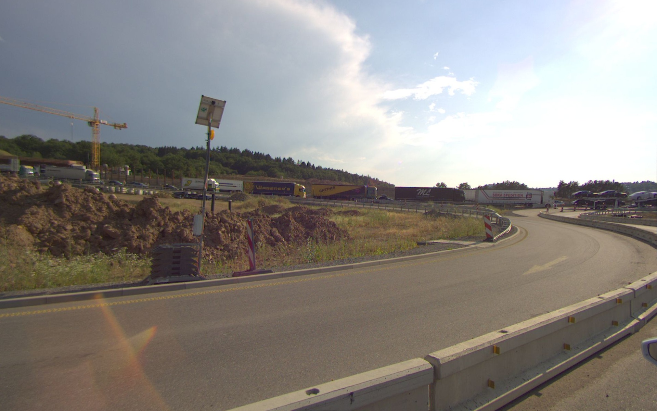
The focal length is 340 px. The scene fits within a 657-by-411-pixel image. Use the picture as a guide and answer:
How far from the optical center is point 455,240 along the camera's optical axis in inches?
584

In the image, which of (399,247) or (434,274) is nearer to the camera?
(434,274)

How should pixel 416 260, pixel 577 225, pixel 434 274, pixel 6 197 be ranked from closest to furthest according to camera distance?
1. pixel 434 274
2. pixel 416 260
3. pixel 6 197
4. pixel 577 225

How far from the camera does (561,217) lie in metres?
33.6

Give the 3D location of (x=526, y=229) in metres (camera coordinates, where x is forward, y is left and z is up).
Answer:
(21.91, -12.70, -1.37)

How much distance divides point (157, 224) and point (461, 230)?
50.6ft

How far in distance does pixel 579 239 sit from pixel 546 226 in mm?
9710

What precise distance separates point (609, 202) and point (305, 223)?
82.5m

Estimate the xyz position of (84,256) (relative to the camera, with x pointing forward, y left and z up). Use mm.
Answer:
(9113, 6673, -1252)

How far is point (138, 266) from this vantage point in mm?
9394

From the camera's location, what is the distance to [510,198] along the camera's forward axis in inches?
3081

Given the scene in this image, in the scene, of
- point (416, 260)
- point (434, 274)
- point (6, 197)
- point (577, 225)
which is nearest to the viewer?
point (434, 274)

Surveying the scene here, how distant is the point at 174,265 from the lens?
21.9 feet

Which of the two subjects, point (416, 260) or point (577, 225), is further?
point (577, 225)

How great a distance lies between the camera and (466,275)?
758 cm

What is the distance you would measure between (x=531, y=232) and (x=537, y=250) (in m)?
9.24

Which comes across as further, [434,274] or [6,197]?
[6,197]

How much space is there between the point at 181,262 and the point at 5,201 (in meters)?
8.76

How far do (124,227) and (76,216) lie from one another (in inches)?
69.1

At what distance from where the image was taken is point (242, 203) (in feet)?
178

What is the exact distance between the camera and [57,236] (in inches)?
395

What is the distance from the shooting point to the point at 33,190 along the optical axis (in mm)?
11523

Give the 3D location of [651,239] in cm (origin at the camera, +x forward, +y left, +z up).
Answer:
(1507, -1433, -134)
